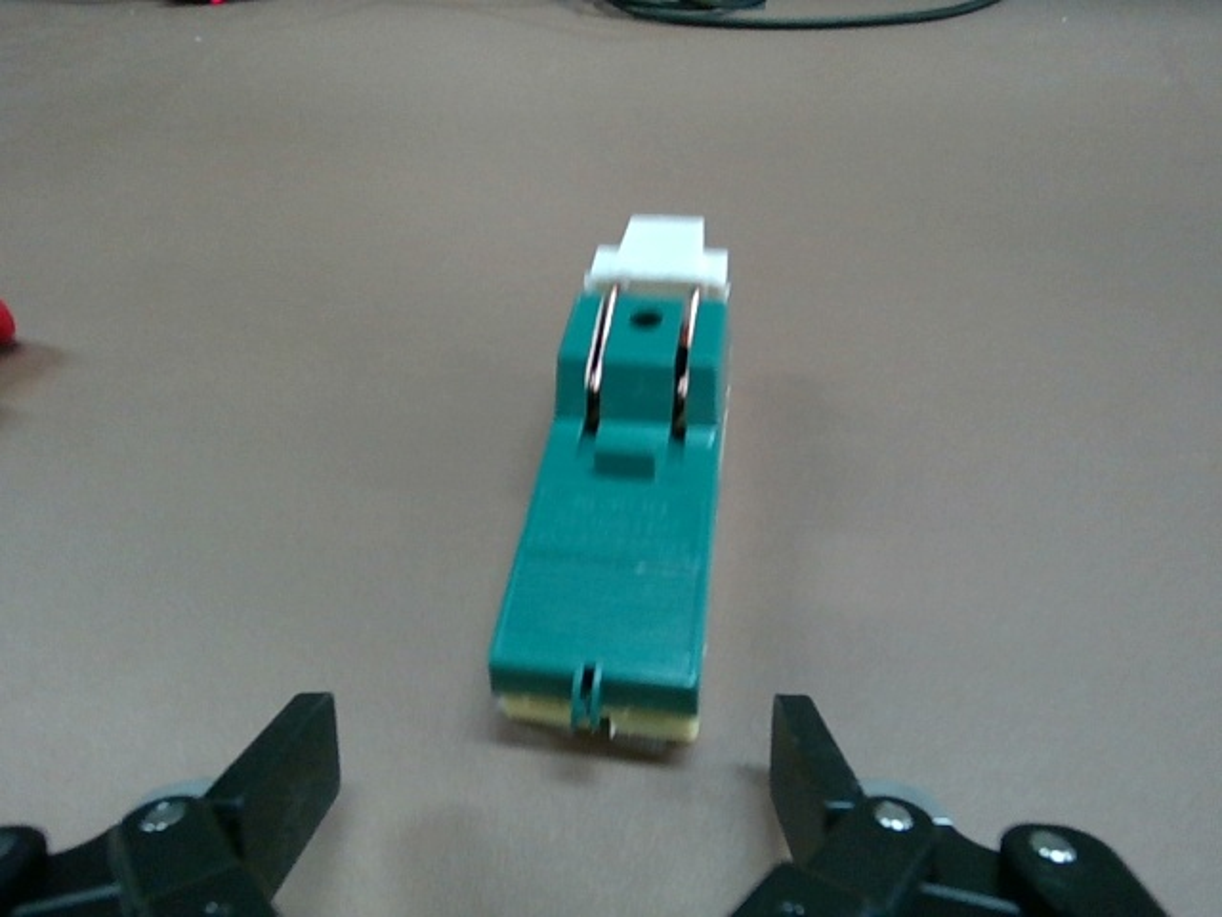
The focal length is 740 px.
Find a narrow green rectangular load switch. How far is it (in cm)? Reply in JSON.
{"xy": [600, 629], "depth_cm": 15.2}
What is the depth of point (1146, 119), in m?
0.349
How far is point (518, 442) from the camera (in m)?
0.230
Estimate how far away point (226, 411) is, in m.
0.247
